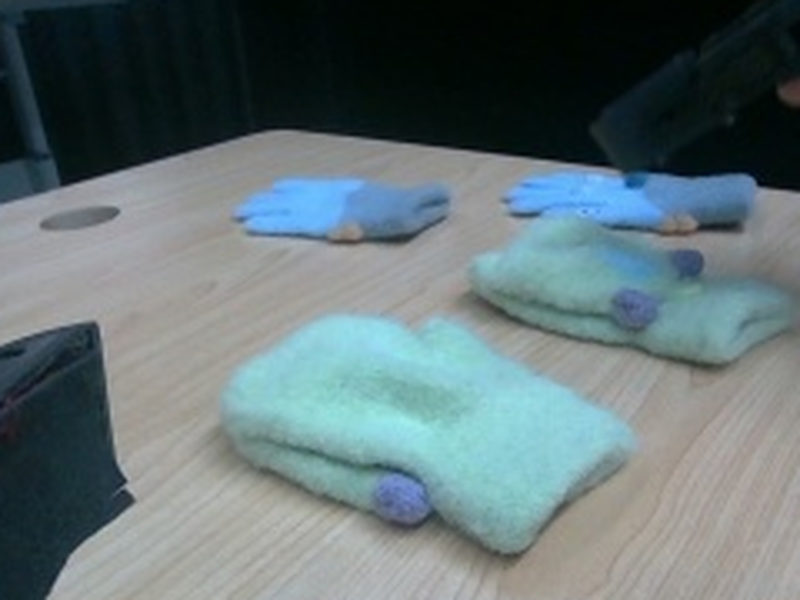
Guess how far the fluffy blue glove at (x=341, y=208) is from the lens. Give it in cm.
Estimated at 41 cm.
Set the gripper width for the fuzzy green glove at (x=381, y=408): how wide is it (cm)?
Approximately 11 cm.
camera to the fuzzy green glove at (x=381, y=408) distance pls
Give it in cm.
It's about 21 cm away.
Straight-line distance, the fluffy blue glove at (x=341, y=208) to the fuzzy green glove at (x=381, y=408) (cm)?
I get 22 cm.
